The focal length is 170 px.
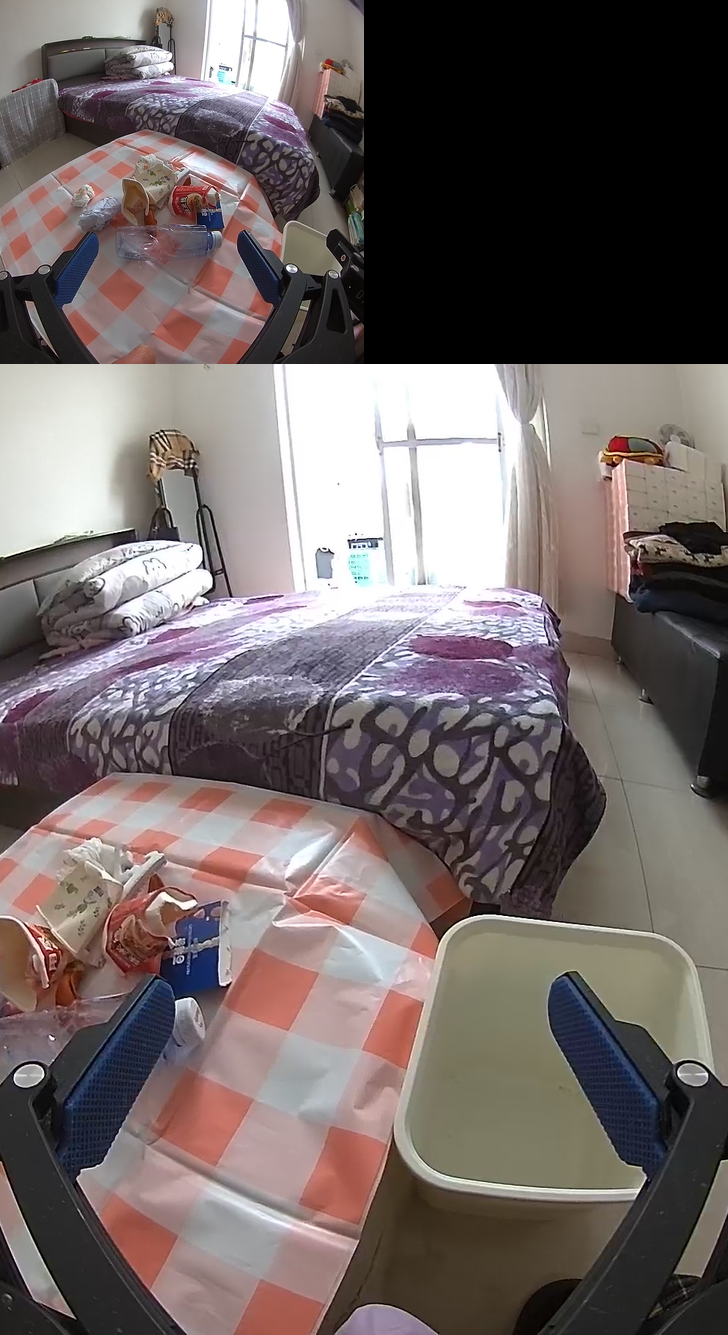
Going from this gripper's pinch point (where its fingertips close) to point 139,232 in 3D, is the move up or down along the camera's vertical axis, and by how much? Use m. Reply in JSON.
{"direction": "down", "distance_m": 0.044}

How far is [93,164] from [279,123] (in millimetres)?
808

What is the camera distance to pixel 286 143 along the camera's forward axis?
52.1 cm

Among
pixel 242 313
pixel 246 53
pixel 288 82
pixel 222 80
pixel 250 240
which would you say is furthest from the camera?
pixel 222 80

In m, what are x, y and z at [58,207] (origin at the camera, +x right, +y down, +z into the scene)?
(-0.288, 0.060, 0.325)

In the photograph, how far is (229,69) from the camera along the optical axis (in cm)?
220.8

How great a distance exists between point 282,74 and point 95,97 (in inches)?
91.99

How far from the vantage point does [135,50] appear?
1.339m

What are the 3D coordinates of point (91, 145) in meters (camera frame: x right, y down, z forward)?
(-0.631, -0.265, 1.074)

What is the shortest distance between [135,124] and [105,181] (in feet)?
1.387

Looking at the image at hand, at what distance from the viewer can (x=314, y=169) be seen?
48.6cm

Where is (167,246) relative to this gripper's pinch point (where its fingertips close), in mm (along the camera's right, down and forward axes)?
(-12, 70, 145)

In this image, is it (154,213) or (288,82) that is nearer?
(154,213)

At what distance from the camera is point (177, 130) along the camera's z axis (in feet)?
2.140

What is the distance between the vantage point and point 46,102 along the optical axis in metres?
0.929

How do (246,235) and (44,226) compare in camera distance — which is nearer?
(246,235)

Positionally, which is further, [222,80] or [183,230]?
[222,80]

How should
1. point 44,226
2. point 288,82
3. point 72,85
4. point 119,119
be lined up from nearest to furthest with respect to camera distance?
point 44,226
point 119,119
point 72,85
point 288,82

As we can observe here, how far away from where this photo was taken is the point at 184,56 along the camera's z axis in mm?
2236

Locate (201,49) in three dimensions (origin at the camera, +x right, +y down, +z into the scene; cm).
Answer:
(35.3, -202.7, 206.2)

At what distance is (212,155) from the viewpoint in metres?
0.572

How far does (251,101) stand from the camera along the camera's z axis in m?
1.069

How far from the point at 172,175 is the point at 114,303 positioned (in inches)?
10.99

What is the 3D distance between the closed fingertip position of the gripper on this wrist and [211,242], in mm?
172

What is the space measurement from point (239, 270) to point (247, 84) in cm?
261.0

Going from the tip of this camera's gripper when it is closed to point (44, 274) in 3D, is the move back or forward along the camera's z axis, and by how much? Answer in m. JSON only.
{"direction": "back", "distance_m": 0.077}

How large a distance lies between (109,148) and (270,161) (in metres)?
0.535
